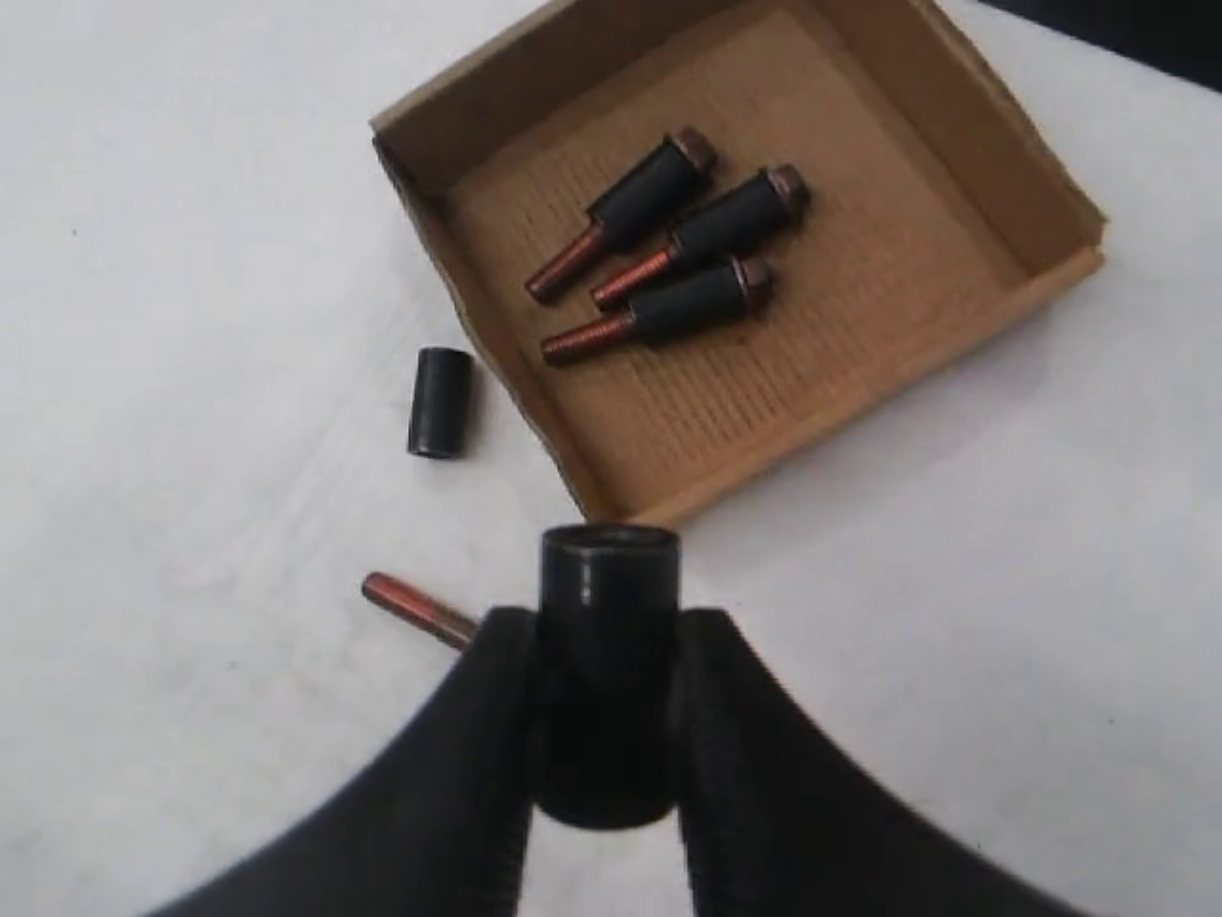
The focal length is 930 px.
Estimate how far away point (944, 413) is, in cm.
28.7
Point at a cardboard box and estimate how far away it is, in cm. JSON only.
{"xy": [948, 228], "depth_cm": 29.7}
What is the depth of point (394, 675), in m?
0.294
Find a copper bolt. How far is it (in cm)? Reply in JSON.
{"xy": [384, 591], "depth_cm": 29.2}
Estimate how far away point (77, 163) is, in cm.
35.0
